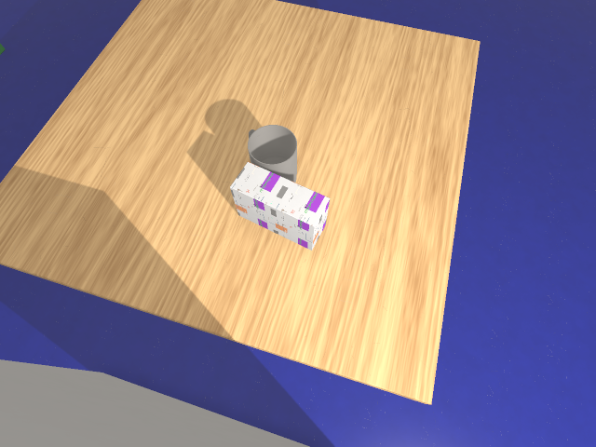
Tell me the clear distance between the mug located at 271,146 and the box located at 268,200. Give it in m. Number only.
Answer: 0.008
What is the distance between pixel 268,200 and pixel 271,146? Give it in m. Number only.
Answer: 0.168
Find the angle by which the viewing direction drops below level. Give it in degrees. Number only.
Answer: 65
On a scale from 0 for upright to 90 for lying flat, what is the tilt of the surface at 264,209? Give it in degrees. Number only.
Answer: 1
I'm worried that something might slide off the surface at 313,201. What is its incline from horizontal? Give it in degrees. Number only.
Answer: 0
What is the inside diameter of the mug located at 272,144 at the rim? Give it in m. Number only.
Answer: 0.085
